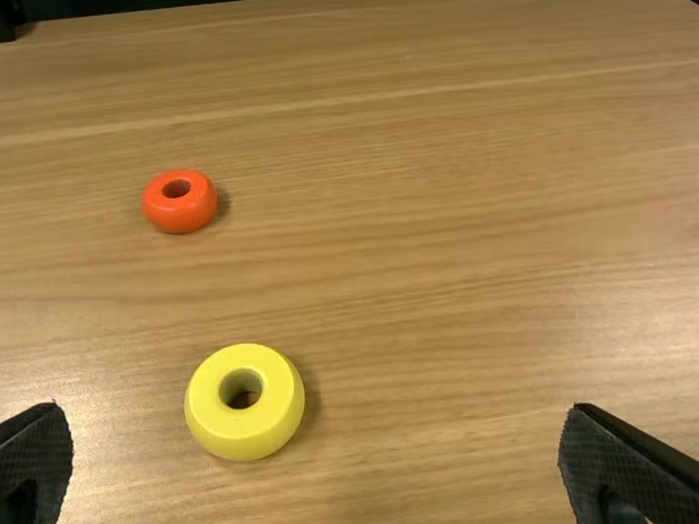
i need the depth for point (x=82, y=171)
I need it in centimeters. 33.7 centimeters.
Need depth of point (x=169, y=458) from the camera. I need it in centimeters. 20.6 centimeters.
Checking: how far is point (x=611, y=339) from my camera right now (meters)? 0.250 meters.
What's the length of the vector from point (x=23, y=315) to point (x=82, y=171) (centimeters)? 12.3 centimeters.
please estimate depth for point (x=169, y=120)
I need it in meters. 0.380 meters.
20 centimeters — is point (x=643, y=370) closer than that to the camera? Nope.
